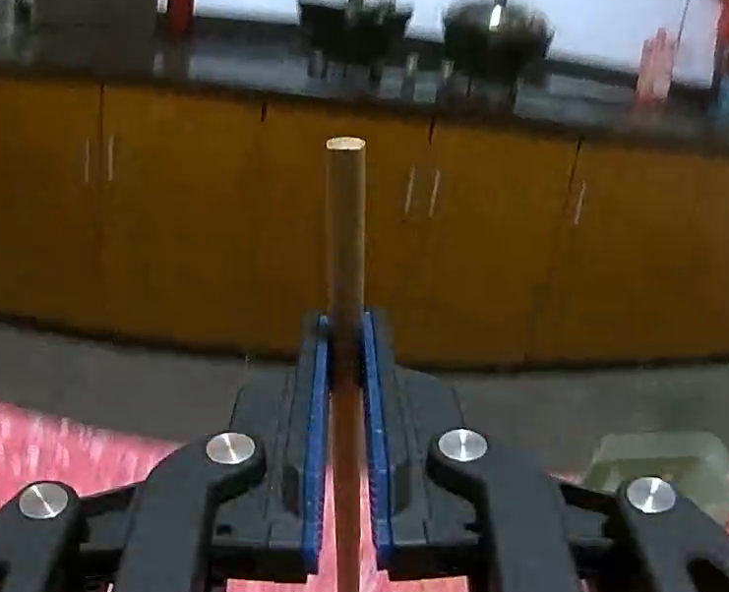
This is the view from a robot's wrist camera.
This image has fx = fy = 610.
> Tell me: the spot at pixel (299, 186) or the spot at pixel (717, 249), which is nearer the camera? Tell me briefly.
Closer: the spot at pixel (299, 186)
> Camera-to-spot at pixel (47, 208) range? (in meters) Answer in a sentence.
The depth is 1.33 meters.
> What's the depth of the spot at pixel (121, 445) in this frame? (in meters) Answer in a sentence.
I'd say 0.45 meters.
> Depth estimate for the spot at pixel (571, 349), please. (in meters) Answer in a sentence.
It's 1.67 meters away.
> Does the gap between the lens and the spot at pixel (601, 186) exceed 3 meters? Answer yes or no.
no
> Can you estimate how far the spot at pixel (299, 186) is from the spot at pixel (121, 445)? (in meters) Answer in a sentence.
The distance is about 0.98 meters.
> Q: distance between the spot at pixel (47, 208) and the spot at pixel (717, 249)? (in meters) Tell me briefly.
Straight line: 1.82 meters.
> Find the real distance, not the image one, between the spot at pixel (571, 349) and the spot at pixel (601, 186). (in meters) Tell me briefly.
~0.49 meters
